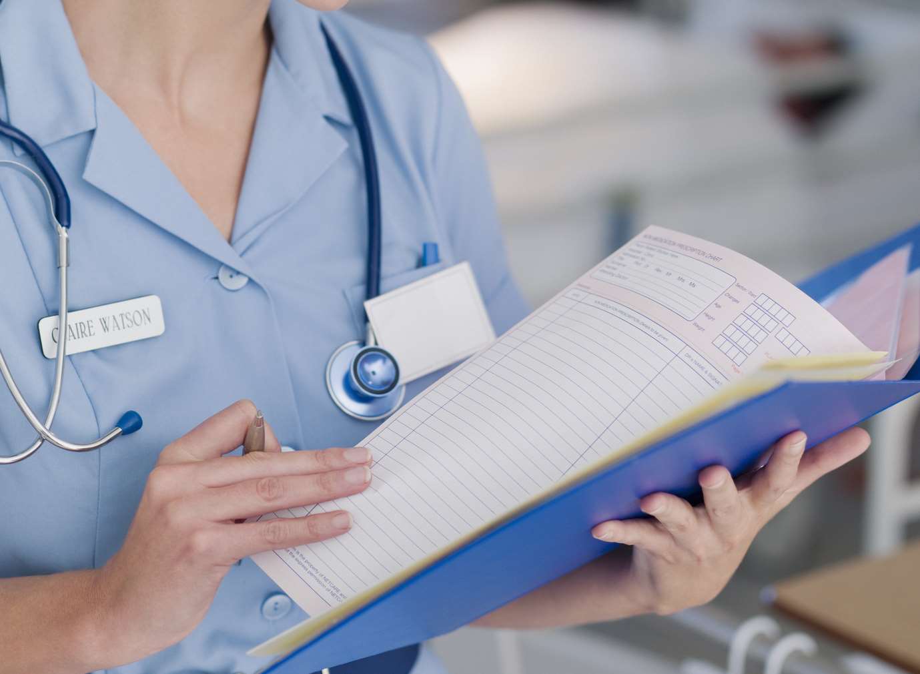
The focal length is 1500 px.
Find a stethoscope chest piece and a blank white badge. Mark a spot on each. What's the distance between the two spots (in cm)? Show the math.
Stethoscope chest piece: at (364, 381), depth ≈ 82.6 cm
Blank white badge: at (431, 321), depth ≈ 87.4 cm
Offset across the image ≈ 4.9 cm
Depth offset = 87.4 - 82.6 = 4.8 cm
Distance = sqrt(offset across the image^2 + depth offset^2) = sqrt(4.9^2 + 4.8^2) = 6.9 cm
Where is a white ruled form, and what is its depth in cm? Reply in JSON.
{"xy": [553, 402], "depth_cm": 72.2}
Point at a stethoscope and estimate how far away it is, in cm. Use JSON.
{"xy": [364, 360], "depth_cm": 82.9}
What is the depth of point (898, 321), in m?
0.722
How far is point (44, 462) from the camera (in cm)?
76.7
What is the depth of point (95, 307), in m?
0.779
